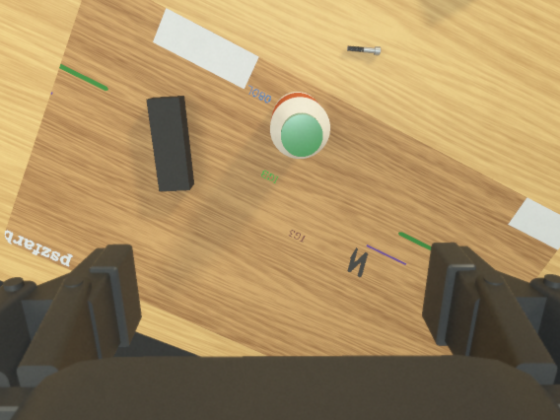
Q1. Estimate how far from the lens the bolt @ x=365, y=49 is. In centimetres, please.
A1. 41.9 centimetres

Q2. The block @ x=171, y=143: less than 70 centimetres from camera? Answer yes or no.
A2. yes

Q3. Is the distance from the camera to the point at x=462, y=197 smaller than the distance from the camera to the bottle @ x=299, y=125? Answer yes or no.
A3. no

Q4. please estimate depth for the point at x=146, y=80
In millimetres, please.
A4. 433 millimetres

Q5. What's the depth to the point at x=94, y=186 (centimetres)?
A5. 46.4 centimetres

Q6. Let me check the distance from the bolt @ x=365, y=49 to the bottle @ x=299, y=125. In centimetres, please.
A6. 13.7 centimetres

